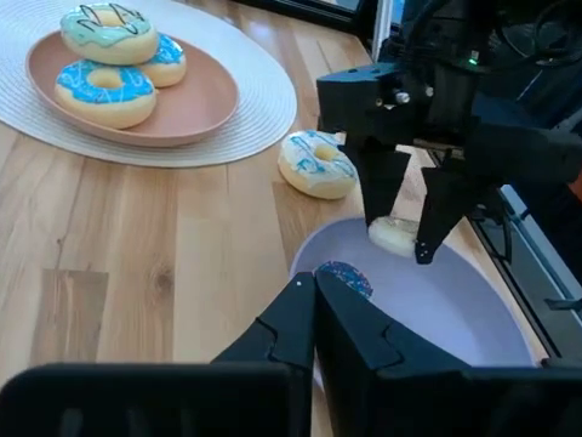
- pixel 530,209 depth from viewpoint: 2.014 meters.
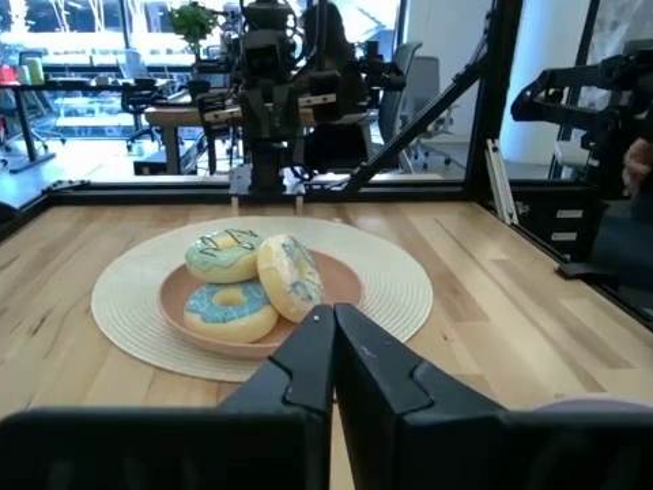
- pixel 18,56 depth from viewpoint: 3.670 meters.
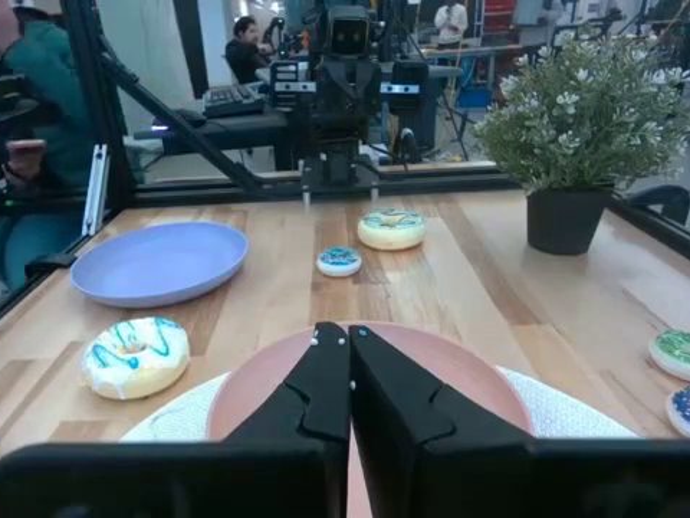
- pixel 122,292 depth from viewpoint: 0.472 meters.
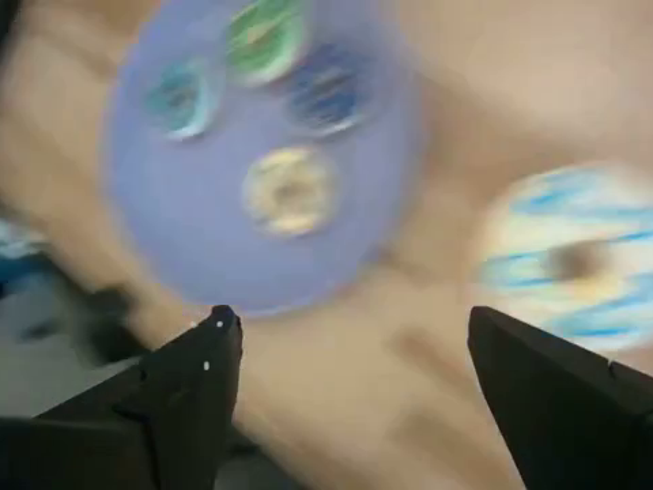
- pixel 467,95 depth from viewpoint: 0.228 meters.
